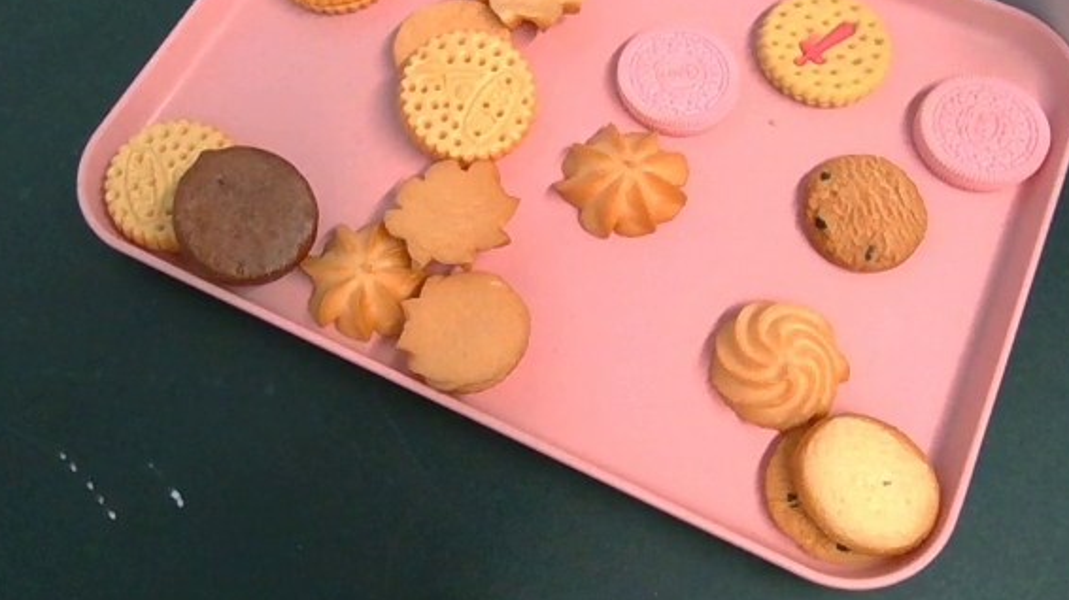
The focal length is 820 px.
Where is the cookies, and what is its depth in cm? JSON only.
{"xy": [467, 95], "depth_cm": 28.1}
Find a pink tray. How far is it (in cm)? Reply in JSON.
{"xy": [680, 289], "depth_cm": 27.2}
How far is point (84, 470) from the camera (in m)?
0.259
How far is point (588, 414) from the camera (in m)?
0.258
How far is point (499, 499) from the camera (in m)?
0.253
